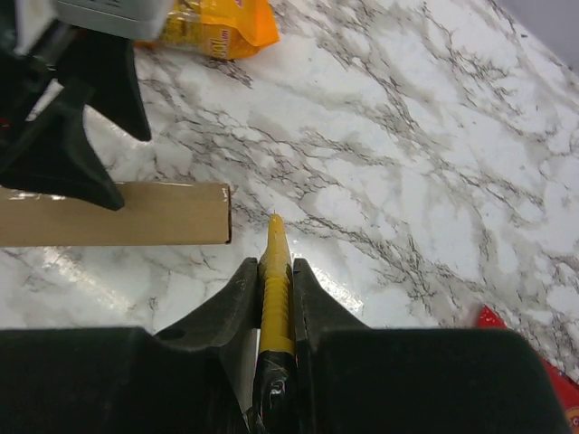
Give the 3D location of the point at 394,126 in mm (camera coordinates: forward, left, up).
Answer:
(440, -128, 115)

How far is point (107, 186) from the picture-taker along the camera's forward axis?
234 millimetres

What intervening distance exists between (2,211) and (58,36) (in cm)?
15.3

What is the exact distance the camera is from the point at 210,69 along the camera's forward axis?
405 mm

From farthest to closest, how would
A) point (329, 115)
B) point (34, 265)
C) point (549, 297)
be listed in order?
point (549, 297), point (329, 115), point (34, 265)

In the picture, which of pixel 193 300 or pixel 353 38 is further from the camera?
pixel 353 38

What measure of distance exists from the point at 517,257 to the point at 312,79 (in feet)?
1.14

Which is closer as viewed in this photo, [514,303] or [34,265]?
[34,265]

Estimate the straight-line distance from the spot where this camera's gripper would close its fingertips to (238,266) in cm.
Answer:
25.0

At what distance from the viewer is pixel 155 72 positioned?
0.39m

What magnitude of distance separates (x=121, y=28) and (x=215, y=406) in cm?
15.8

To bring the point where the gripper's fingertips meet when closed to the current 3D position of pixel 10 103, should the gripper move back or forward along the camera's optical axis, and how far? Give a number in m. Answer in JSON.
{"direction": "forward", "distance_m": 0.036}

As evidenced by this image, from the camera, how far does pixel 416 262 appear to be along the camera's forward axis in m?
0.43

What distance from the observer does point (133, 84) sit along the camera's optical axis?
0.842 ft

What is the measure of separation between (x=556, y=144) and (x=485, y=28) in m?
0.19

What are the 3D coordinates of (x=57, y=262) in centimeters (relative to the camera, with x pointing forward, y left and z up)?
(36.0, 24.0, -4.5)

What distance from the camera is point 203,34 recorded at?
1.173ft

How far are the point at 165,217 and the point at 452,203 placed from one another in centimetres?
34.4

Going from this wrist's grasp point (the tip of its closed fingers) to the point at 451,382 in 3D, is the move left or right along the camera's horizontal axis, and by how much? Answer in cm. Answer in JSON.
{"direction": "right", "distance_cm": 2.0}

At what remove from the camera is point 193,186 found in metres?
0.30

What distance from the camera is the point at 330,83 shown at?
0.43 metres

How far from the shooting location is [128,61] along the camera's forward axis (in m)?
0.24

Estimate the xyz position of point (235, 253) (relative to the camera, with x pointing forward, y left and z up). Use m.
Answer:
(0.392, 0.062, -0.038)

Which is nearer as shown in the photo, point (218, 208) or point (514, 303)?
point (218, 208)

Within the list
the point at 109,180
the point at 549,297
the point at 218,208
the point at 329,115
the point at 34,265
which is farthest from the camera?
the point at 549,297

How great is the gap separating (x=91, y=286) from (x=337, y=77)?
14.33 inches

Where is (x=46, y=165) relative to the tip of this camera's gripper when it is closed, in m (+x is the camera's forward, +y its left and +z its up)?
(0.059, 0.139, 0.051)
